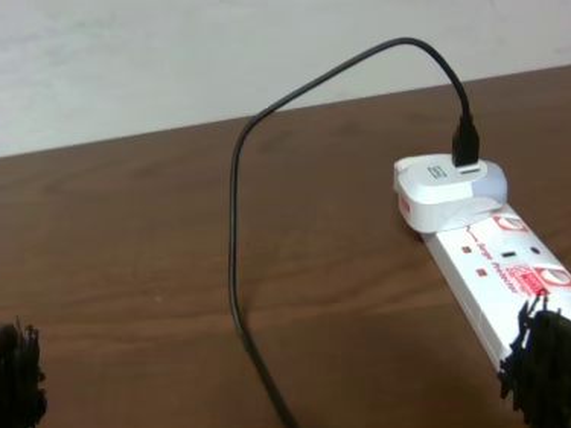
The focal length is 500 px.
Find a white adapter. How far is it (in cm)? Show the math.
Location: (448, 195)
Opposite edges: (397, 197), (506, 185)
Apparent size = √((506 − 397)² + (197 − 185)²) = 110 px
True size ≈ 7.6 cm
Distance from the camera = focal length × true size / apparent size = 500 × 7.6 / 110 = 34.5 cm
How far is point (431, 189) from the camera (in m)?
0.344
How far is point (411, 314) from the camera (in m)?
0.314
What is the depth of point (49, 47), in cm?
56.9
